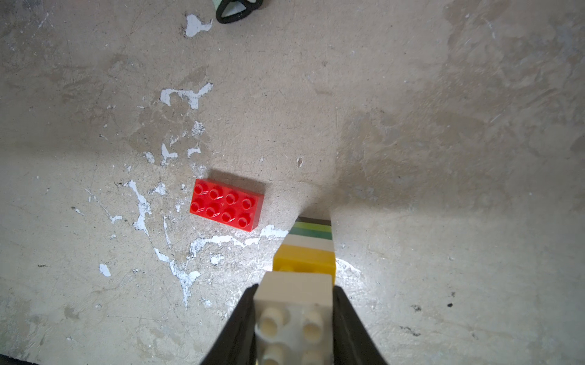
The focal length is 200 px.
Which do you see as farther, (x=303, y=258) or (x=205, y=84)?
(x=205, y=84)

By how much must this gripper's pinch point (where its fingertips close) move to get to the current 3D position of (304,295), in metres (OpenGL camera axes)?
(0.005, 0.007, 0.011)

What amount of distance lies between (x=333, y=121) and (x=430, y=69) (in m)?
0.090

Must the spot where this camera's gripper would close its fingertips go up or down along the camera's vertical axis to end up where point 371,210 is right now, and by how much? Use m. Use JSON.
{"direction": "up", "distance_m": 0.026}

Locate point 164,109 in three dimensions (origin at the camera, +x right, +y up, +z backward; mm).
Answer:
(-134, 71, -219)

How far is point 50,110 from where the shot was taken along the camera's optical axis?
243 mm

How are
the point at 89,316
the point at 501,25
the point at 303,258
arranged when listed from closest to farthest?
the point at 303,258
the point at 501,25
the point at 89,316

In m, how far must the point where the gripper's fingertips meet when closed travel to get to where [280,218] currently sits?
0.109

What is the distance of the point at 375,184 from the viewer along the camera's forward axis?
7.36 inches

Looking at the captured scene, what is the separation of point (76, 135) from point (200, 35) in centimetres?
18.3

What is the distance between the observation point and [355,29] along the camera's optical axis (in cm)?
18.5

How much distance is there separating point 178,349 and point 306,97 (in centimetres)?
28.7

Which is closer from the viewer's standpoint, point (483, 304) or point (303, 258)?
point (303, 258)

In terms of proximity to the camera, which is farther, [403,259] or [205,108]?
[205,108]

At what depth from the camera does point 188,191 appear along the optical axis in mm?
218

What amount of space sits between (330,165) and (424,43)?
0.408 ft

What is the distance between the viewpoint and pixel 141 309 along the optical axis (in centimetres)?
23.3

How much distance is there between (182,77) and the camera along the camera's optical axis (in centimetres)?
21.4

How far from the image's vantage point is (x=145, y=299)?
0.759ft

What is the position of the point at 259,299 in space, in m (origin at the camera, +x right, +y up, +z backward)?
(-0.012, -0.044, -0.082)

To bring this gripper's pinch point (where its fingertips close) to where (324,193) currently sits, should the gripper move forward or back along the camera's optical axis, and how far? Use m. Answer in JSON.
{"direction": "forward", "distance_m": 0.099}

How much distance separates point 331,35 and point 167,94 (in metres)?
0.174

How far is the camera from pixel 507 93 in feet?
0.551

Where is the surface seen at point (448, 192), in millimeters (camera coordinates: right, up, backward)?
(137, -9, -178)

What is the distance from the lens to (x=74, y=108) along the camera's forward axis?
23.8 centimetres

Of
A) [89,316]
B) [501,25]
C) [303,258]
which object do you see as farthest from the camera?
[89,316]

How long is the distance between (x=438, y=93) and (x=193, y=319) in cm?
31.7
